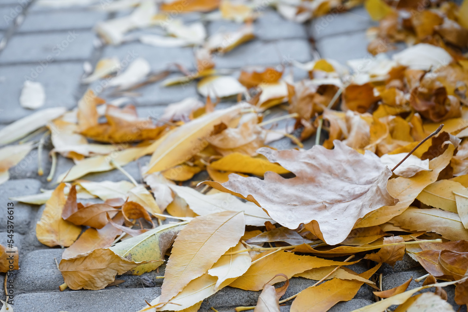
please estimate depth for the large maple leaf at (318,189)
Reply in plain English. Answer: It's 406 millimetres away.
Can you estimate how long the yellow leaf at (277,267) is? Reply in plain English. Answer: Estimated 96 millimetres.
What distance separates the leaf stem at (418,146) from the large maple leaf at (318,189)? Reply in plain English. Answer: About 82 millimetres apart.
